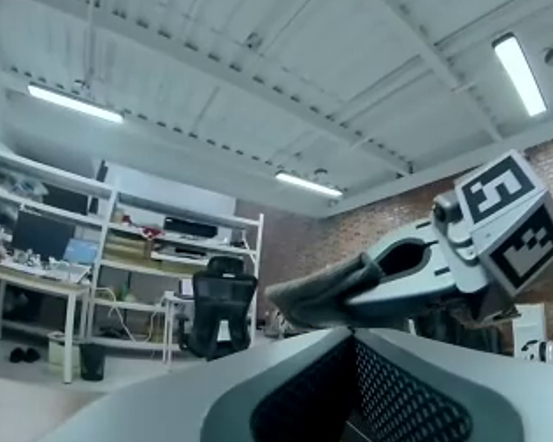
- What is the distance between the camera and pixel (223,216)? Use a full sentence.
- In camera coordinates, pixel (223,216) has a depth of 3.85 m.
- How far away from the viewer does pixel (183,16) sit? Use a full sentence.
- The photo places pixel (183,16) at a depth of 2.01 m.
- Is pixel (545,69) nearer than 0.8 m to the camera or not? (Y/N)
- N
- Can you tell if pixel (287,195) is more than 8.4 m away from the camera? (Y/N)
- N
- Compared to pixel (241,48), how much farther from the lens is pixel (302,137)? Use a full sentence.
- Depth-wise, pixel (302,137) exceeds pixel (241,48) by 1.33 m.
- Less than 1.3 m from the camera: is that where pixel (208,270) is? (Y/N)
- N
